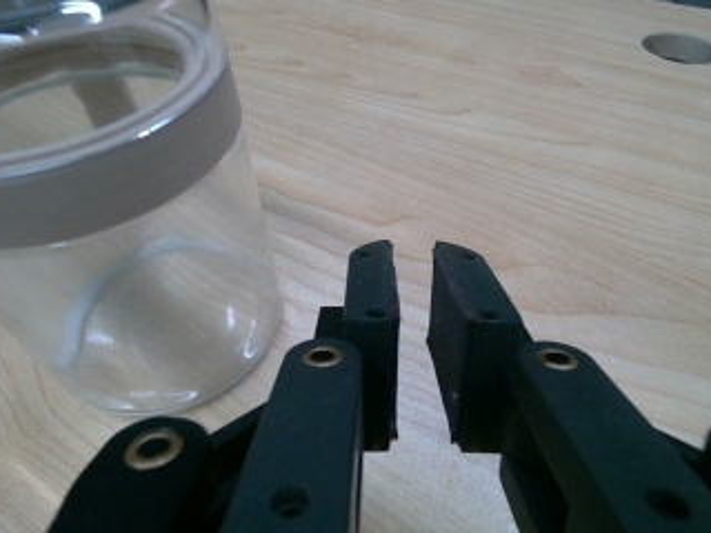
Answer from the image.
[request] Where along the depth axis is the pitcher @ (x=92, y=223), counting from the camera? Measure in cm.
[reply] ~9.5 centimetres
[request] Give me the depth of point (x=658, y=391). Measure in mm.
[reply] ~150 millimetres
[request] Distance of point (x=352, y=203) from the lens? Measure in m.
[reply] ~0.218 metres
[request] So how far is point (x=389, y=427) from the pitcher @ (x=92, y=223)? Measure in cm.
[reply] ~6.8 centimetres
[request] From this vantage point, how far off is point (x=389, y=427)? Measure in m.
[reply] ~0.081 metres
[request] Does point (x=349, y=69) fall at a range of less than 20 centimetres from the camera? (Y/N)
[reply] N
